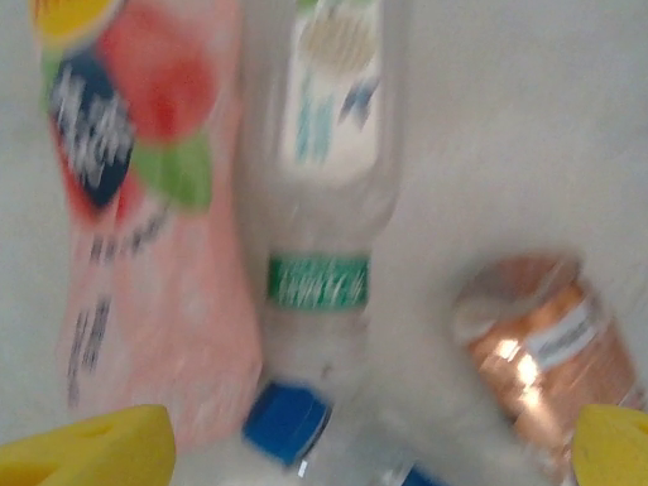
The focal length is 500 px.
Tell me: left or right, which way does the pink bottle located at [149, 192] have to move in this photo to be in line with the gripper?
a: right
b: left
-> a: right
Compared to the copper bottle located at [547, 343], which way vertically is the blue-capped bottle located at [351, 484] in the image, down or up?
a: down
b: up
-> a: down
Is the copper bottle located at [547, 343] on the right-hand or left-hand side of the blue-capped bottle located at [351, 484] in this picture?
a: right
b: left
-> a: right
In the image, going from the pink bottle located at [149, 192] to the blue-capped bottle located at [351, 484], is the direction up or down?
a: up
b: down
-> b: down
